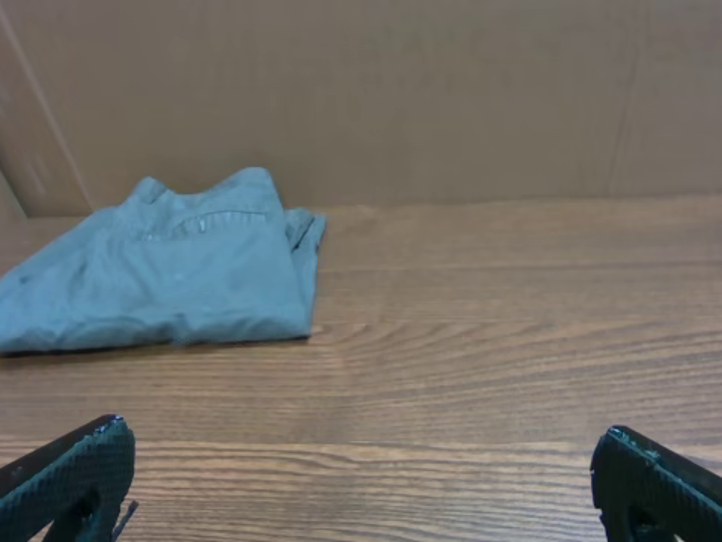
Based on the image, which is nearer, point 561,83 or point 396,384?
point 396,384

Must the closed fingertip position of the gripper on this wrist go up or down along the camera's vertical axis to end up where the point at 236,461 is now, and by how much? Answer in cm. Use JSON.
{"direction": "down", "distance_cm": 8.2}

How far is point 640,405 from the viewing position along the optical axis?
30.6 cm

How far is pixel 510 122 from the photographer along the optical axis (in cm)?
54.2

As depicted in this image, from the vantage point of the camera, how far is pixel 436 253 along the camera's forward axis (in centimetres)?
49.5

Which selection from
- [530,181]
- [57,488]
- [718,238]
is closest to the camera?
[57,488]

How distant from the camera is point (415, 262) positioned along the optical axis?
0.484 meters

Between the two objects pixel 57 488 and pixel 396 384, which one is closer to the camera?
pixel 57 488

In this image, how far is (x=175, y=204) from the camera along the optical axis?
0.563 metres

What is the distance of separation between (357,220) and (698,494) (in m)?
0.521

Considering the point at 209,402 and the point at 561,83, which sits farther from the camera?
the point at 561,83

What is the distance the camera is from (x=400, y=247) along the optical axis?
1.686ft

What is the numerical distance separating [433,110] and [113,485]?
0.518 meters

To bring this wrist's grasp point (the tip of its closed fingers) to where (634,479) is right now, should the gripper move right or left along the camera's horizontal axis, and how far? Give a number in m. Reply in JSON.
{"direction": "right", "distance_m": 0.046}

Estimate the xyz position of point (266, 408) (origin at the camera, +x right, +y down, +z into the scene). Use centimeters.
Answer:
(-6.4, 9.3, 33.1)

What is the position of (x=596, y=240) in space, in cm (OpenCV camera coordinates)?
(24.0, -3.1, 49.4)

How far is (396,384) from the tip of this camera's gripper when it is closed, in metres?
0.251

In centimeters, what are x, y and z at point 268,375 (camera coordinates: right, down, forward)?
(-6.8, 7.7, 35.9)

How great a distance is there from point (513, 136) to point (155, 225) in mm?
406

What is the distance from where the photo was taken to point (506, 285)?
0.437m

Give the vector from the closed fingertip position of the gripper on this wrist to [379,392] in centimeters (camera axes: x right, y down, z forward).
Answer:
(1.3, 4.9, 24.1)

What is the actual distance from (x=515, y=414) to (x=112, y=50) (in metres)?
0.547

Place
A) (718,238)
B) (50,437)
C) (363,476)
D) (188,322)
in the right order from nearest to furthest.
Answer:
1. (363,476)
2. (50,437)
3. (188,322)
4. (718,238)

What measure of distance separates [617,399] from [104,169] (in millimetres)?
618

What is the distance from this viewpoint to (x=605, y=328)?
1.228 ft

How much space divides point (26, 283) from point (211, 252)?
15.5 cm

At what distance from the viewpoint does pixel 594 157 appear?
21.91 inches
